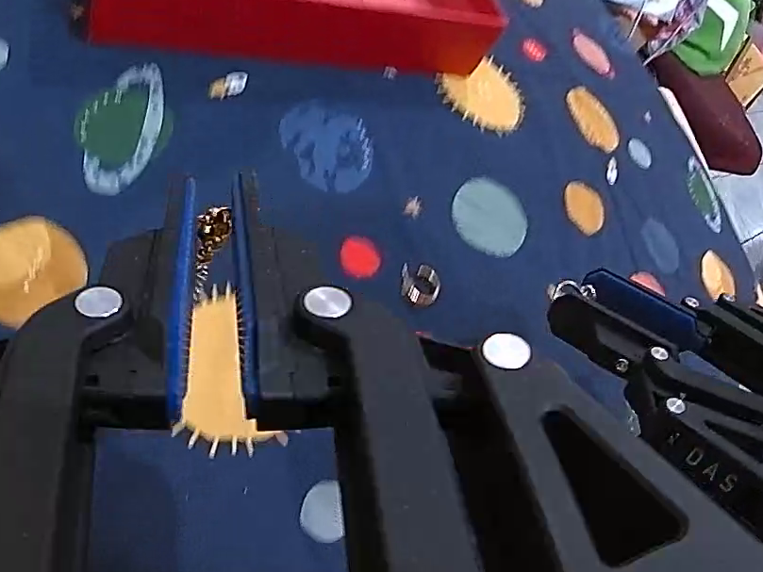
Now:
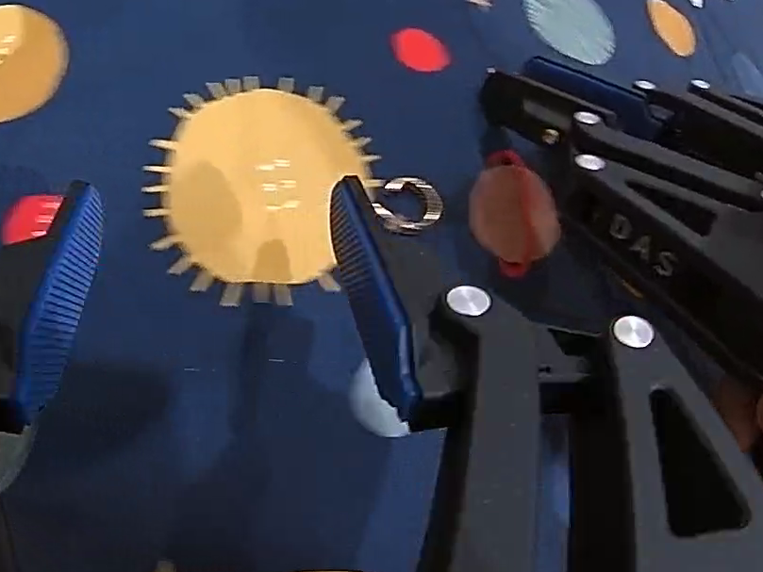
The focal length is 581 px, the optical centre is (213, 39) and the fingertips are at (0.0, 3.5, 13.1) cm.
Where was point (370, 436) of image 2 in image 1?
[316, 543]
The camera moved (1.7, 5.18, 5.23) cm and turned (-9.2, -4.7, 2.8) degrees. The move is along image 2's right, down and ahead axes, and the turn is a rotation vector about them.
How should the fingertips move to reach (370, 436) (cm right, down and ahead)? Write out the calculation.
Same point in image 1: (316, 543)
Lens distortion: too large to triangulate
Estimated depth ~ 12.0 cm
Right of the camera ~ 4.1 cm
Down from the camera ~ 10.3 cm
From the fingertips = (right, down, depth) - fingertips = (4.1, 10.3, 12.0) - (0.0, 3.5, 13.1) = (4.1, 6.8, -1.1) cm
Between the fingers? no
